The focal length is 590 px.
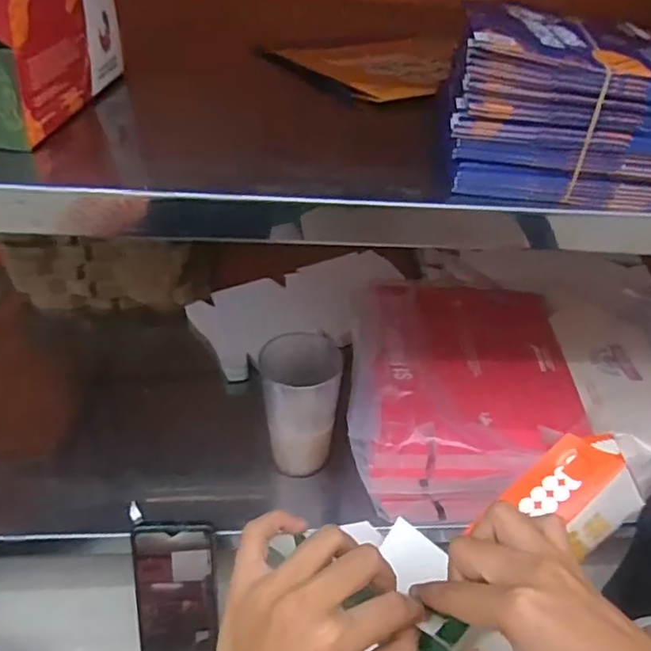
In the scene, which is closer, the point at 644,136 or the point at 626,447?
the point at 644,136

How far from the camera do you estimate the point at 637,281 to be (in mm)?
681

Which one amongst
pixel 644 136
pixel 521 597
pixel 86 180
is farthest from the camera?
pixel 86 180

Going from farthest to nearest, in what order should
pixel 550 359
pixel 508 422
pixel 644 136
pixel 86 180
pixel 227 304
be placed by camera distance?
1. pixel 227 304
2. pixel 550 359
3. pixel 508 422
4. pixel 86 180
5. pixel 644 136

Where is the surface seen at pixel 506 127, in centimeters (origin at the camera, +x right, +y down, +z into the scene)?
(11.4, -12.4, 36.7)

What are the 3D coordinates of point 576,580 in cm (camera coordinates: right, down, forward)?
(10.9, 11.2, 24.0)

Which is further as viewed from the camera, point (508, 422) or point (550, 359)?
point (550, 359)

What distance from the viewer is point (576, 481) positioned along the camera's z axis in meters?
0.287

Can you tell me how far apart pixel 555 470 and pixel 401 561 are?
0.571ft

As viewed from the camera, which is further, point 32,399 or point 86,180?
point 32,399

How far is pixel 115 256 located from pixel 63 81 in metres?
0.402

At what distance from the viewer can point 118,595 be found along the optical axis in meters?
0.706

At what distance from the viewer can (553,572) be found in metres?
0.238

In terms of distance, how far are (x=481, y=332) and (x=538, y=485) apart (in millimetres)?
413

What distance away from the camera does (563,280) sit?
2.424ft

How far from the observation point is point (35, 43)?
38.3 centimetres

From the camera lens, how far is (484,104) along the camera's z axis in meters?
0.363

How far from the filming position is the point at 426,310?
724 mm

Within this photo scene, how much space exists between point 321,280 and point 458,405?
0.388m

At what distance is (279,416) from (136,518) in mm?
176

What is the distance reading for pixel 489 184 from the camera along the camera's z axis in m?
0.383

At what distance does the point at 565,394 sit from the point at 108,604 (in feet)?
1.907

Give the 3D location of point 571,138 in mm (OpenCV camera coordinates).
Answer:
(155, -117, 362)
